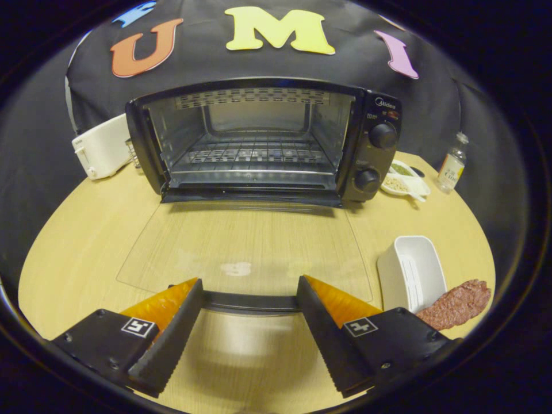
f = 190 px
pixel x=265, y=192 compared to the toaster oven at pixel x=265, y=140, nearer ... pixel x=265, y=192
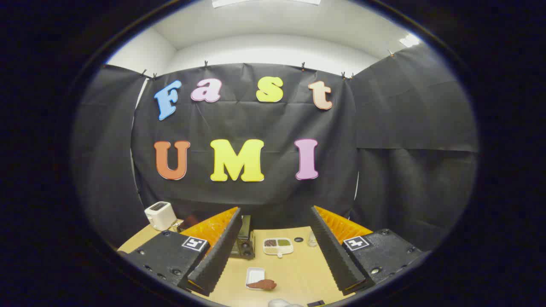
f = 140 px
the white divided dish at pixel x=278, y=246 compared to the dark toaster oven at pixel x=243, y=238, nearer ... the dark toaster oven
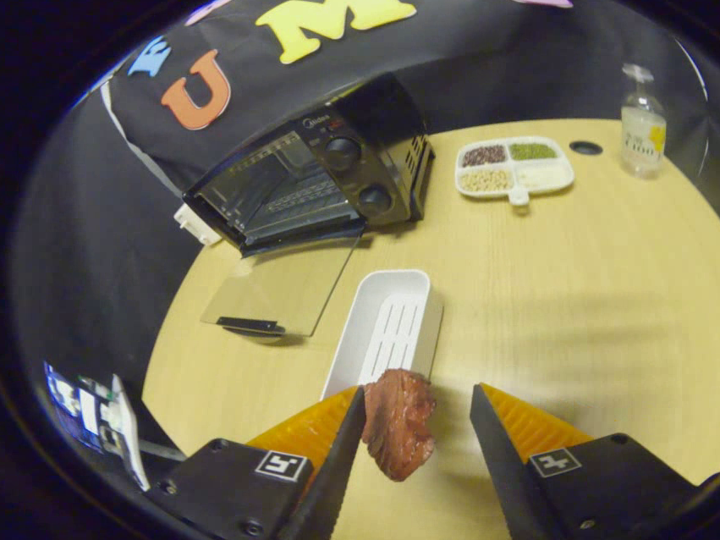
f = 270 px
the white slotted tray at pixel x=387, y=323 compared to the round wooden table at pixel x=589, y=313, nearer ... the round wooden table
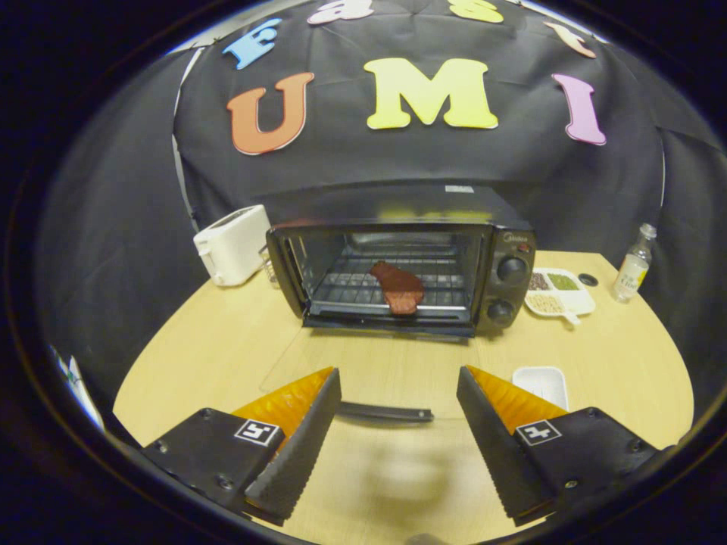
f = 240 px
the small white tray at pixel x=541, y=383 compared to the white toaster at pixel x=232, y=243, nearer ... the small white tray
